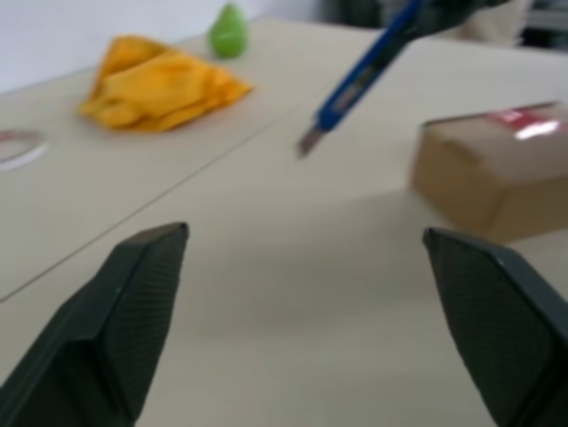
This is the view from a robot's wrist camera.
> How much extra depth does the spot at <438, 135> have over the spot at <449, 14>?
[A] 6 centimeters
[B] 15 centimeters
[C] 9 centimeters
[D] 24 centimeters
[C]
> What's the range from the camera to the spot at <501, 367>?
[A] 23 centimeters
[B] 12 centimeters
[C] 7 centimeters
[C]
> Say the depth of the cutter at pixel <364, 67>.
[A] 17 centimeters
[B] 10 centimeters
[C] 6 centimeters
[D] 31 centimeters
[A]
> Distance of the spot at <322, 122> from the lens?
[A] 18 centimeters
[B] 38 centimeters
[A]
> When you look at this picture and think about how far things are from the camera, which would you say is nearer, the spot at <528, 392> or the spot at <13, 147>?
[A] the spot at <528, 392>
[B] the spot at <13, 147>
[A]
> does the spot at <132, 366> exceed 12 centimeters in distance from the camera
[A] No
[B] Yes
[A]
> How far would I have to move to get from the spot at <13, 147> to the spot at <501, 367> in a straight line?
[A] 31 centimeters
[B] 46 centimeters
[B]
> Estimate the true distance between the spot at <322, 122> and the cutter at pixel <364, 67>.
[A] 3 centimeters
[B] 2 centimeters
[A]
